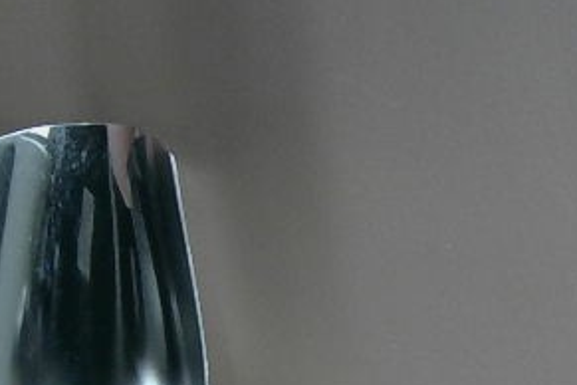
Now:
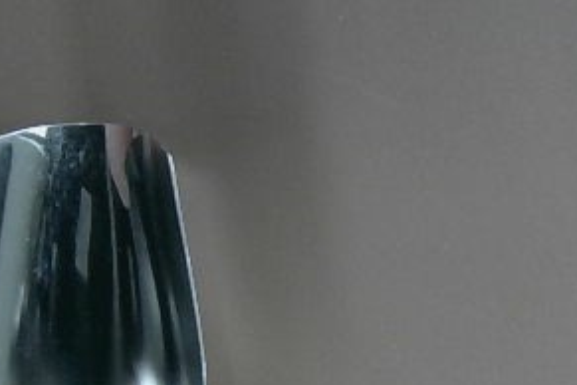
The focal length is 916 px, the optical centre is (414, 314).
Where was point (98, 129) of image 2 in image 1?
[100, 130]
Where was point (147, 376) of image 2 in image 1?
[149, 375]
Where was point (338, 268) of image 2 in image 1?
[339, 268]
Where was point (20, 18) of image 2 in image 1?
[23, 19]
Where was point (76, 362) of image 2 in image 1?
[78, 361]
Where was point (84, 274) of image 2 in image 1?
[86, 274]
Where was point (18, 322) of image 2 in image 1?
[21, 321]
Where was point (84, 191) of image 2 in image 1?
[86, 191]
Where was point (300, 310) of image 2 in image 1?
[302, 310]
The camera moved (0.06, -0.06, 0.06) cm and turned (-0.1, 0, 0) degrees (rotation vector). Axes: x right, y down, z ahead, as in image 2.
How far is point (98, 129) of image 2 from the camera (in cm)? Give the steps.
Same point in image 1: (100, 130)
Lens distortion: small
With the camera's turn undone = (100, 130) rotated by (0.1, 0, 0) degrees = (100, 128)
Shift in x = 100 − 98 = 2 px, too small to triangulate
Depth by eye ≈ 31.5 cm
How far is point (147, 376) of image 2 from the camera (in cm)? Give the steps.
Same point in image 1: (149, 375)
Lens distortion: small
With the camera's turn undone = (149, 375) rotated by (0.1, 0, 0) degrees = (149, 373)
Shift in y = 373 − 376 = -3 px, too small to triangulate
Depth by eye ≈ 30.2 cm
